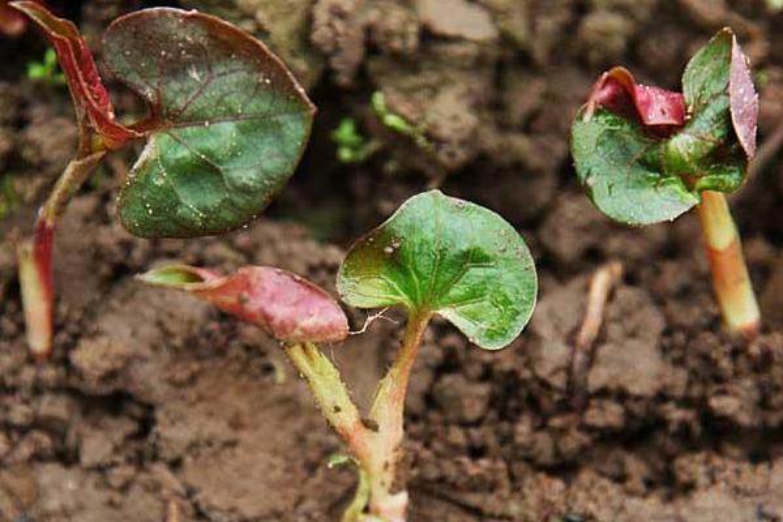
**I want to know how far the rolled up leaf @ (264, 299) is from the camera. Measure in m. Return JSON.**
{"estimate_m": 0.185}

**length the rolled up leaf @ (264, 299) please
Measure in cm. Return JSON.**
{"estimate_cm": 2.3}

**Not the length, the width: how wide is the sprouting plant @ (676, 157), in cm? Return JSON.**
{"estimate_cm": 2.0}

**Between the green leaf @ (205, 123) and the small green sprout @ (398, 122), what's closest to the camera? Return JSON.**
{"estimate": "green leaf"}

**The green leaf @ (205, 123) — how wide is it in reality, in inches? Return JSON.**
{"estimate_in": 1.0}

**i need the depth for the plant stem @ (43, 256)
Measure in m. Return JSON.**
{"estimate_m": 0.214}

